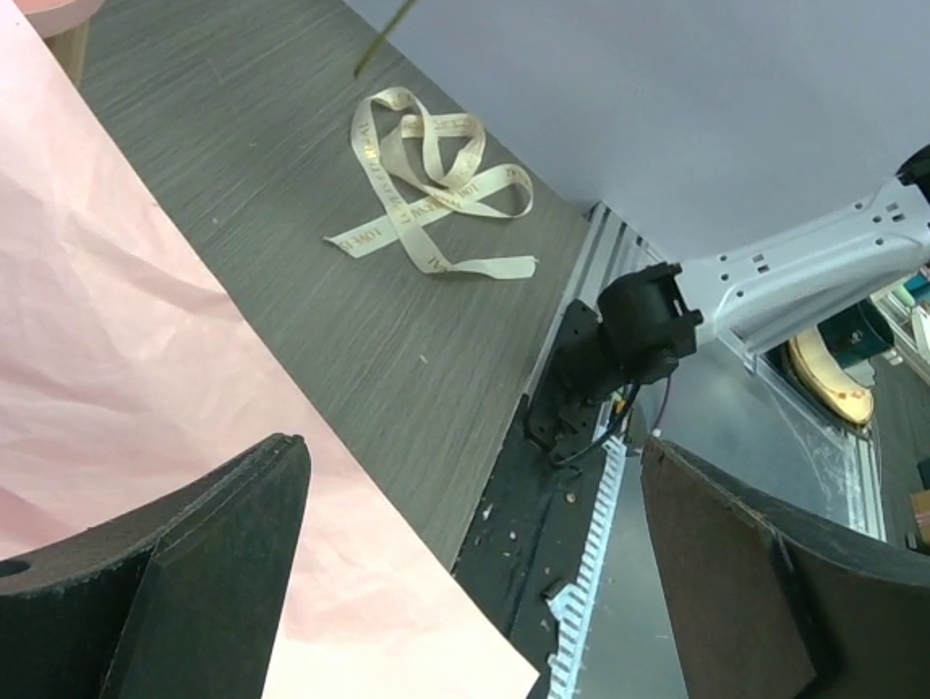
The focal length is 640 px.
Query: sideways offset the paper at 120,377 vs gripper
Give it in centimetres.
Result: Approximately 16.8 centimetres left.
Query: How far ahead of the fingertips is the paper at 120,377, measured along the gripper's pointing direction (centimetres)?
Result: 10.5 centimetres from the fingertips.
